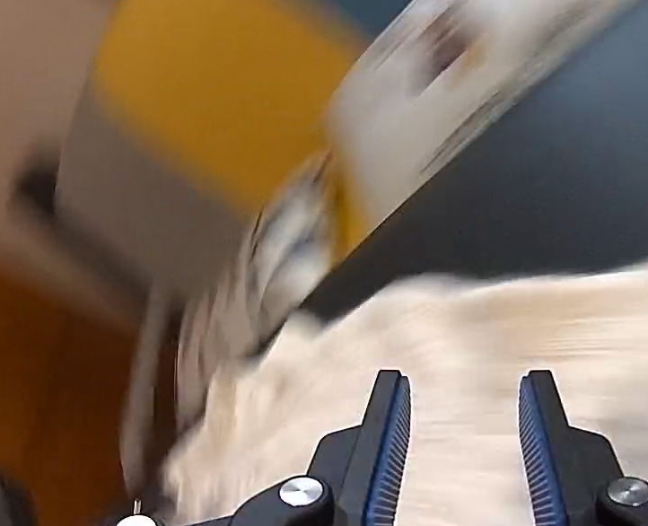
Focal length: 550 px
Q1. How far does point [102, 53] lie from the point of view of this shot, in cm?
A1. 91.5 centimeters

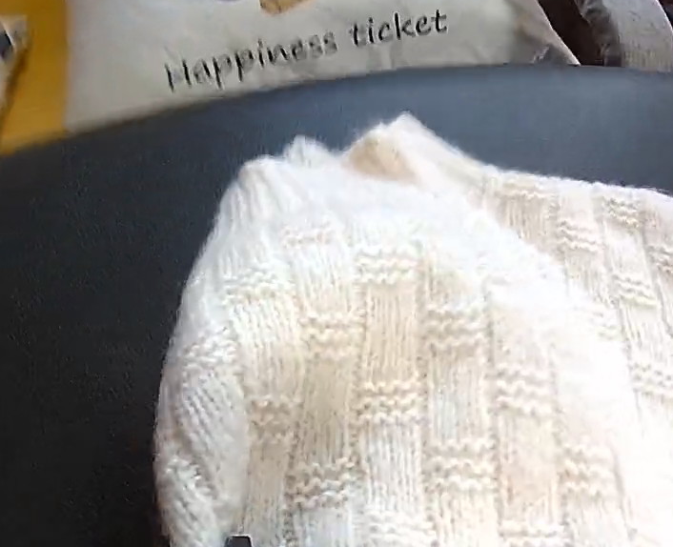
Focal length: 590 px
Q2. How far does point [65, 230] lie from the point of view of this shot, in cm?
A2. 26.7 centimeters

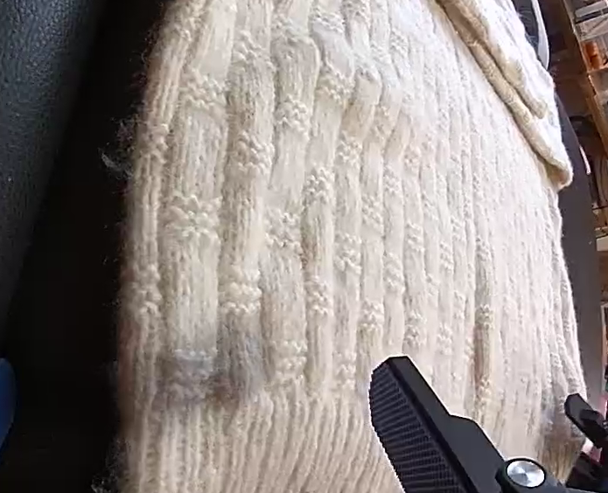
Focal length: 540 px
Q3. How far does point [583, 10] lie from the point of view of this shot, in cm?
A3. 132.4 centimeters

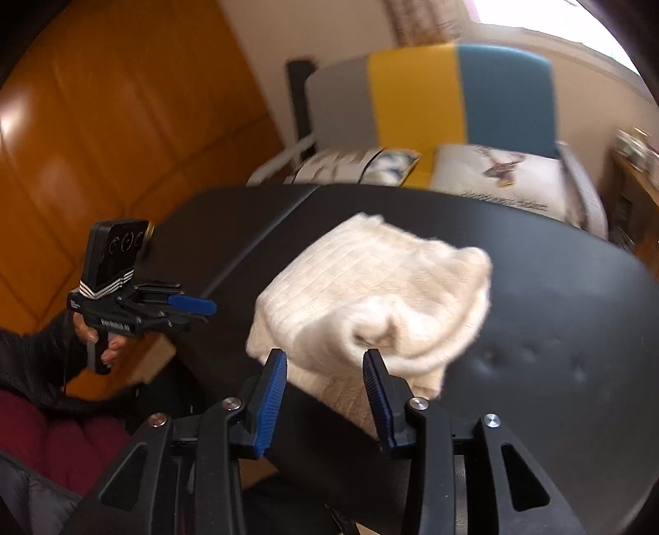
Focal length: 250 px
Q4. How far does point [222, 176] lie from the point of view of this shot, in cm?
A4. 138.8 centimeters

